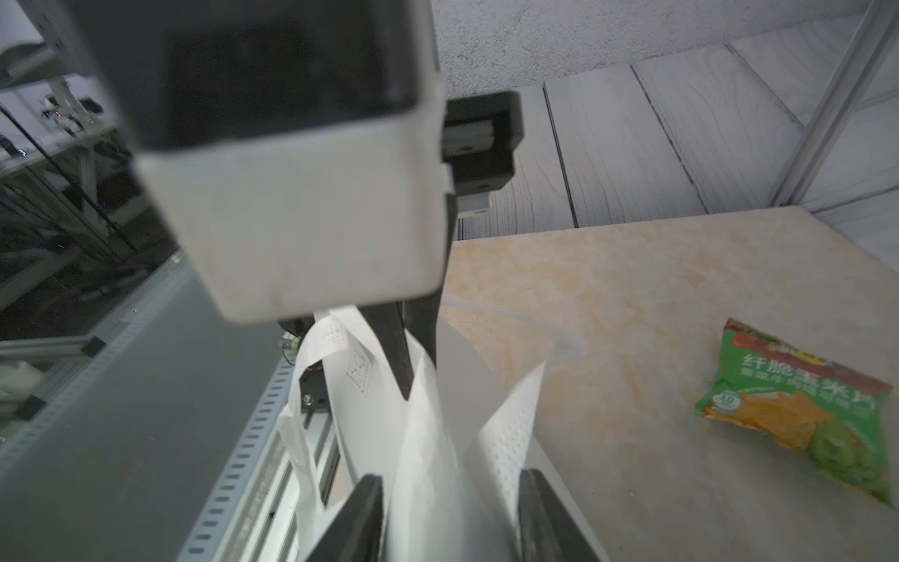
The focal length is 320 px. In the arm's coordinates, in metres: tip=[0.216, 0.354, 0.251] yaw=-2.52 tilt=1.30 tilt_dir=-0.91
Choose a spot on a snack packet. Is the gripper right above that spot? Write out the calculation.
Snack packet: pixel (782, 391)
Where the gripper would land: (447, 479)
Gap right in the picture ~ 0.279 m
Gap up in the picture ~ 0.125 m
Picture right, in the arm's axes = (cos(yaw), sin(yaw)) = (cos(-2.52), sin(-2.52)) = (-0.813, -0.582)
Picture up, in the arm's axes = (-sin(yaw), cos(yaw)) = (0.582, -0.813)
Move = gap right * picture right + gap up * picture up = 0.279 * (-0.813, -0.582) + 0.125 * (0.582, -0.813) = (-0.154, -0.264) m
New position = tip + move = (0.216, 0.354) + (-0.154, -0.264) = (0.062, 0.090) m
Distance to move = sqrt((-0.154)**2 + (-0.264)**2) = 0.306 m
Lined up (within 0.02 m)? 0.306 >= 0.02, so no
